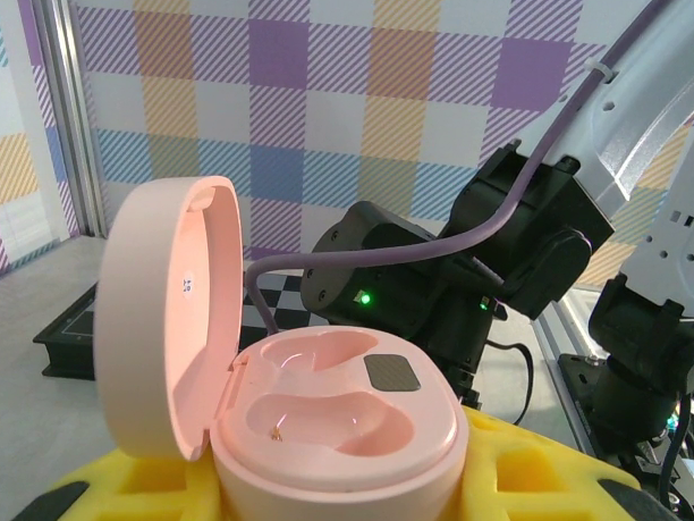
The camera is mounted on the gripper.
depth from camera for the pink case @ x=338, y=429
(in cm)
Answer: 6.6 cm
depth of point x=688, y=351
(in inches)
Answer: 13.4 in
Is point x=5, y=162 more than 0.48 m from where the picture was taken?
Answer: yes
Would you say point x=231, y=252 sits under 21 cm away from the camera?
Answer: yes
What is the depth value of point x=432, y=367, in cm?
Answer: 8.3 cm
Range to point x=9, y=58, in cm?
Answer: 60.5 cm
